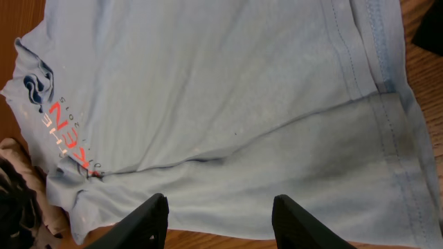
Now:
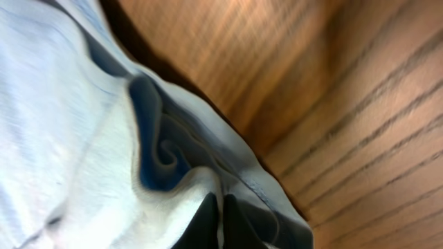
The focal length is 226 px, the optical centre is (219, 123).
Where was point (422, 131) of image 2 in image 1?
out of view
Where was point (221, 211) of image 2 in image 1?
on the gripper
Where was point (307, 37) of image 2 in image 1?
out of view
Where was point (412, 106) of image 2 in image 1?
out of view
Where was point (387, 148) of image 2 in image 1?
out of view
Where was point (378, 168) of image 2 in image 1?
out of view
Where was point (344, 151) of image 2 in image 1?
out of view
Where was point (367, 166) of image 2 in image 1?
out of view
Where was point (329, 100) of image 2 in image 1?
out of view
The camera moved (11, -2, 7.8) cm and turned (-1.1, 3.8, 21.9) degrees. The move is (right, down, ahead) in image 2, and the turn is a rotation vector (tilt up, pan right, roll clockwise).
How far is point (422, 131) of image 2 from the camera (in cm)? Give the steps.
Match in image 1: out of view, so can't triangulate
Depth by eye ≈ 6.9 cm
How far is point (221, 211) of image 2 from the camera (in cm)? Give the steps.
Match in image 1: it moves with the camera, so can't triangulate
Depth by eye ≈ 8.3 cm
